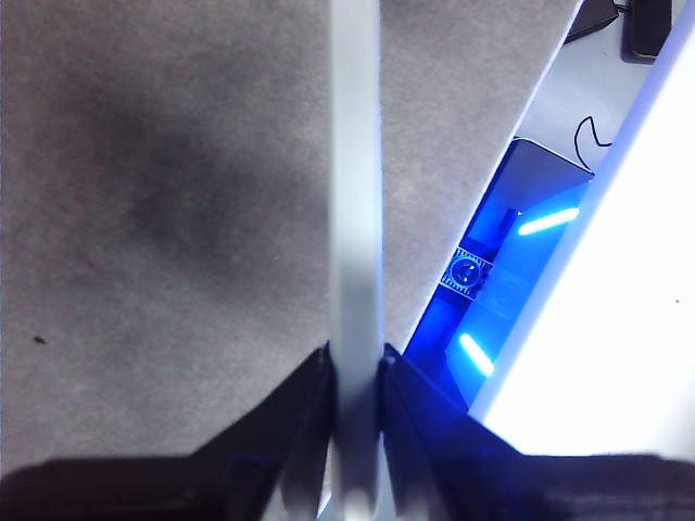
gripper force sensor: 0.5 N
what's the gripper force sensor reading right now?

0.5 N

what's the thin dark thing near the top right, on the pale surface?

it looks like a thin black cable with a bend in it.

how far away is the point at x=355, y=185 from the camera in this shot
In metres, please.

Around 0.106 metres.

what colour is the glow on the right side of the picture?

bright blue

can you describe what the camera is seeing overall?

the view is mostly a mottled grey-brown surface, with a blurry pale bar running down the middle into dark gripper parts at the bottom. on the right there's a bright white panel, and beside it a dark shiny area with a strong blue glow and a round lens-like shape. a thin cable and some dark objects sit near the top right corner.

